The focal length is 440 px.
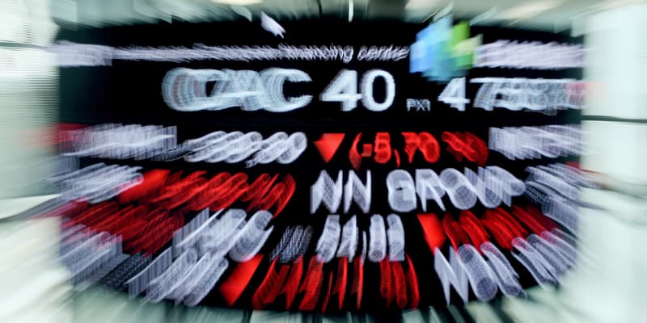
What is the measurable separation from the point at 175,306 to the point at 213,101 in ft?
4.35

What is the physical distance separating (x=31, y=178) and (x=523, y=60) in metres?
3.26

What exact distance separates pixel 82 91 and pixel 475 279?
2902 millimetres

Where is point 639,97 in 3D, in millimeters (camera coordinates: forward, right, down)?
(2213, 1585, -323)

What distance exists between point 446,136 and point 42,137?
254cm

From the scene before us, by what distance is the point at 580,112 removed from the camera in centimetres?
322

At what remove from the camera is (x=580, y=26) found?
125 inches

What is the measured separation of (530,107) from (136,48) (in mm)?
2693

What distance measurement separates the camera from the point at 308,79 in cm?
276

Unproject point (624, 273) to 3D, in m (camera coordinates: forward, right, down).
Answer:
(2.29, 1.56, 0.58)

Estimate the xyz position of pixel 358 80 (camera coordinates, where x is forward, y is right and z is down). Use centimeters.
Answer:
(277, 22, -51)

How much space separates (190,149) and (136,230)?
0.65m

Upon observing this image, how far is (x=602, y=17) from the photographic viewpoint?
242cm

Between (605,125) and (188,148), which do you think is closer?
(605,125)

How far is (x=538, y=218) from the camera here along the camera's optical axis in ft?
10.4

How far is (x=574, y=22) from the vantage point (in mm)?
3234

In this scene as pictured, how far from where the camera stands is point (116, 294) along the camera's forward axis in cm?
290

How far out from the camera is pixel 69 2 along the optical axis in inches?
118

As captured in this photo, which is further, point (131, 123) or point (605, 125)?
point (131, 123)

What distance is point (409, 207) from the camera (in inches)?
112
